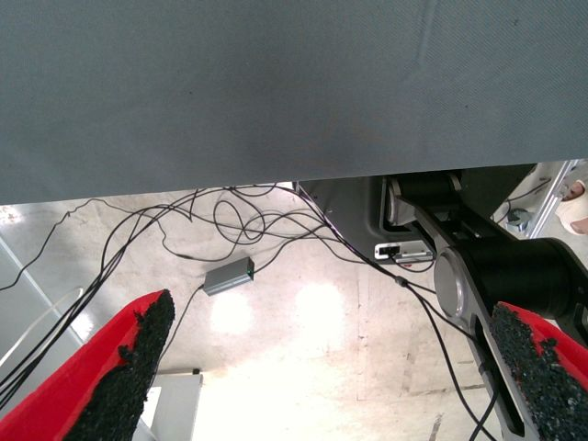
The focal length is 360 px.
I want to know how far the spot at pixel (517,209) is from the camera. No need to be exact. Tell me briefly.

Around 4 ft.

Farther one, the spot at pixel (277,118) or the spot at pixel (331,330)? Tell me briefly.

the spot at pixel (331,330)

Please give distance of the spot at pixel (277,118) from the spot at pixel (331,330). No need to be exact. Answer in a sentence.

I get 5 ft.

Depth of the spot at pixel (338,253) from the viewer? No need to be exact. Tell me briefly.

Estimated at 5 ft.

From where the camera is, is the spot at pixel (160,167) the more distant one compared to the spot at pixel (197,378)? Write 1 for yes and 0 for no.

0

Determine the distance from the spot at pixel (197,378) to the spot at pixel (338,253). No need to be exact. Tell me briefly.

Looks like 4 ft.

